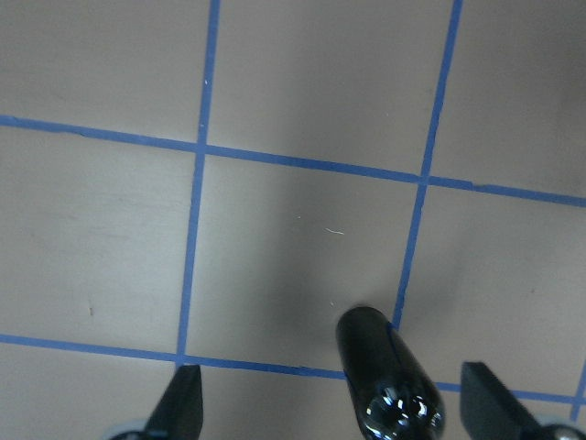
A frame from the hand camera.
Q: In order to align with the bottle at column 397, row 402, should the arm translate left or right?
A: right
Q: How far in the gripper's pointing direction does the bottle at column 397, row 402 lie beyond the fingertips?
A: approximately 0.155 metres
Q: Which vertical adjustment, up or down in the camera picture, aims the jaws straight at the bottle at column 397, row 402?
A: down
